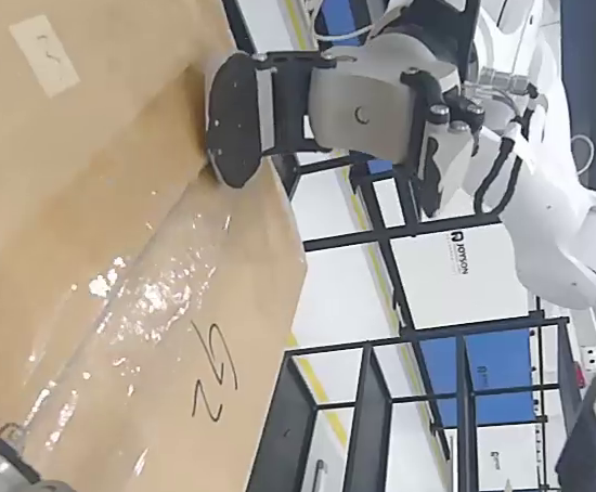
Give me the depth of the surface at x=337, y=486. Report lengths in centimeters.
221.9cm.
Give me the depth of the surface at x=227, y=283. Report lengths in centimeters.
25.2cm.
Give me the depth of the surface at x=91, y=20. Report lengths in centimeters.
19.0cm.
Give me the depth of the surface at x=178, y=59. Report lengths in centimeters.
24.2cm.
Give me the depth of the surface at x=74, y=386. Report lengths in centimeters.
15.2cm.
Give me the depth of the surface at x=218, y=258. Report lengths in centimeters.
25.0cm.
